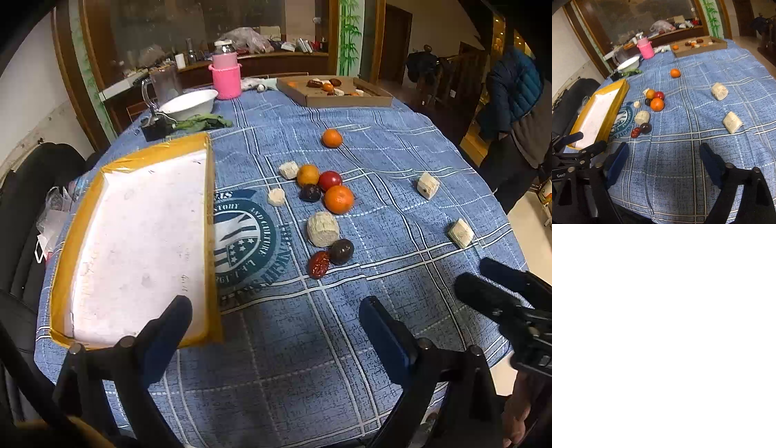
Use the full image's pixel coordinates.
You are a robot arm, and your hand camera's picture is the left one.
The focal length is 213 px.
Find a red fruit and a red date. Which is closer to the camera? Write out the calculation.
Red fruit: pixel (330, 180), depth ≈ 25.2 cm
Red date: pixel (318, 264), depth ≈ 19.6 cm
Depths: 19.6 < 25.2
Closer: red date
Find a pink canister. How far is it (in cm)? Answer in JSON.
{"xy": [226, 77], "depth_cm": 44.2}
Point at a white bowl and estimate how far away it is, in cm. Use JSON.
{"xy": [188, 101], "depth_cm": 43.6}
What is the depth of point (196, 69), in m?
0.682
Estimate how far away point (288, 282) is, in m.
0.202
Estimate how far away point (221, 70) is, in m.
0.419
